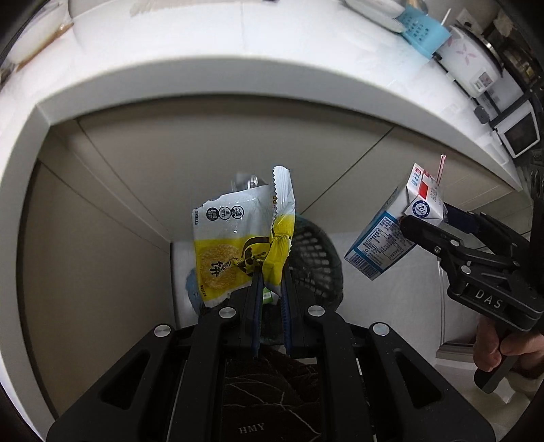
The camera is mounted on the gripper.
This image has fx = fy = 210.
**Question:** Give me the depth of pixel 436,267. Report lengths in millimeters. Return JSON.
**Answer:** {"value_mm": 1138}

**Question:** Does the camera see pixel 331,142 at a greater distance than pixel 407,333? Return JSON.
**Answer:** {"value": false}

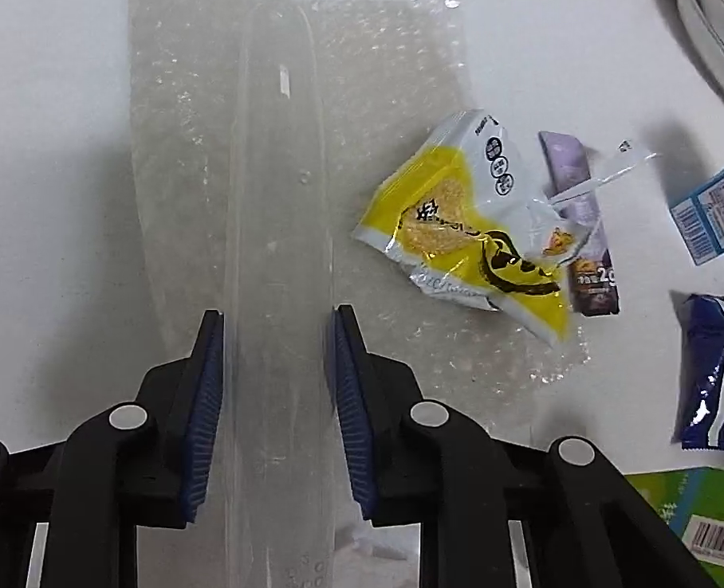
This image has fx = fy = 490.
**Question:** Give me the depth of pixel 596,418. Report lengths in millimeters. Return JSON.
**Answer:** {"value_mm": 209}

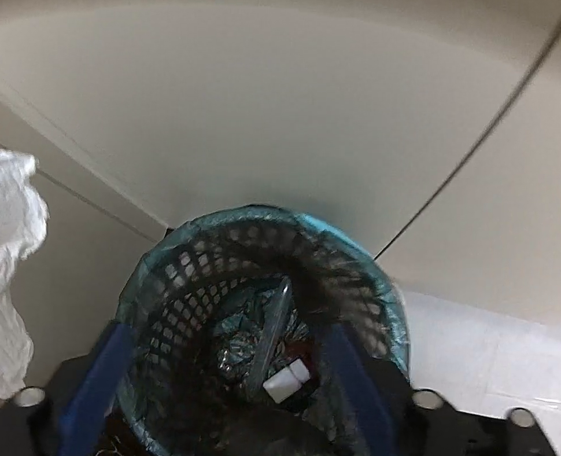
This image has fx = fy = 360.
**Question:** Give me the depth of pixel 131,297. Report lengths in millimeters. Return JSON.
**Answer:** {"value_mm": 317}

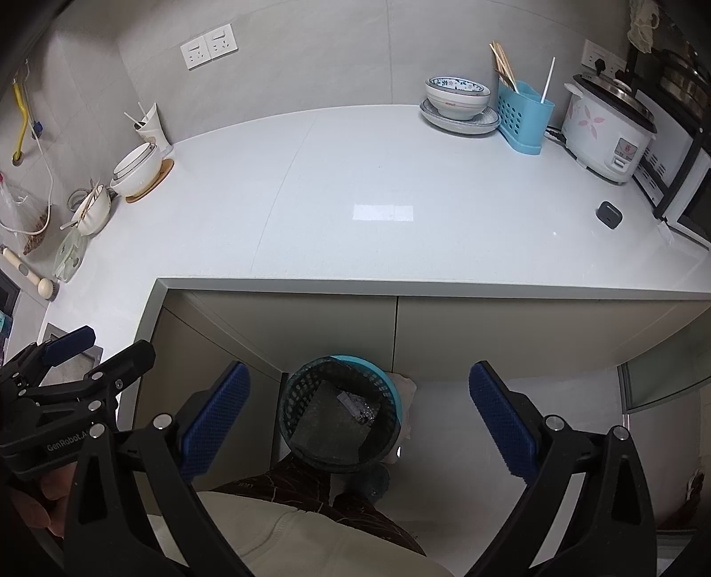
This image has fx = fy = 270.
**Question:** Give me the depth of pixel 455,349. Report lengths in millimeters. Return JSON.
**Answer:** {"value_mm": 611}

